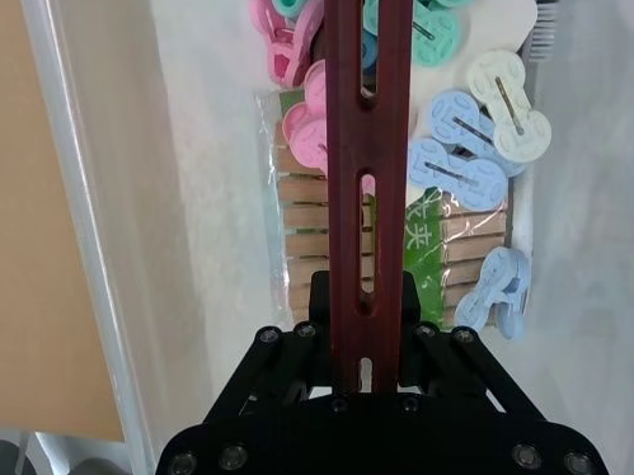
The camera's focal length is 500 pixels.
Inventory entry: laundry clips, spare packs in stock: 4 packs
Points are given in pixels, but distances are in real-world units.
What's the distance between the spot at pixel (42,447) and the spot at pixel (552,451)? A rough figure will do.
Approx. 68 centimetres.

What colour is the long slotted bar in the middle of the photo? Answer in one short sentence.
The slotted bar is dark red.

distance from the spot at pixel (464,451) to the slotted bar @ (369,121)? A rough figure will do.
Approx. 8 centimetres.

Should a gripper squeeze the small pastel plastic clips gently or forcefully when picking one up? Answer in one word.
Gently

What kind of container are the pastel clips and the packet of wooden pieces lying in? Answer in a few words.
A pale plastic bin

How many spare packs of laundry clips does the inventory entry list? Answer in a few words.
4 packs

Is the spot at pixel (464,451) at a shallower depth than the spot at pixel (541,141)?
Yes.

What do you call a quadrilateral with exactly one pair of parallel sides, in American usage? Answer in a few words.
A trapezoid

